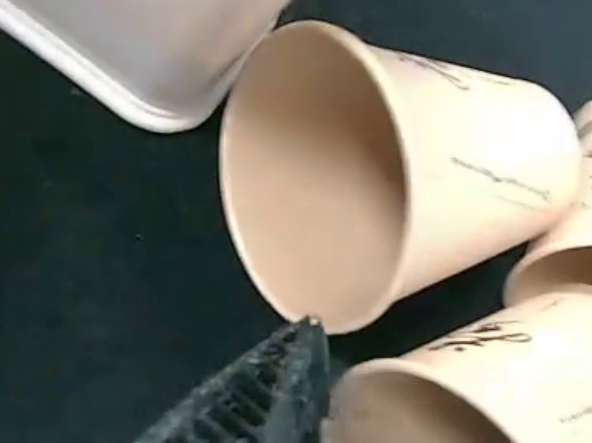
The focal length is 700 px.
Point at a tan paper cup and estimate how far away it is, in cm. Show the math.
Position in the image: (384, 170)
Opposite edges: (222, 147), (534, 237)
Size in the image = √((534 − 222)² + (237 − 147)²) = 325 px
Actual size ≈ 9.4 cm
Distance = focal length × actual size ÷ size in the image = 700 × 9.4 ÷ 325 = 20.2 cm
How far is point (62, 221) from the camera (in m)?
0.174
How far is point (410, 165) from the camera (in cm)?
15.0
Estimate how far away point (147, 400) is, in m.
0.175
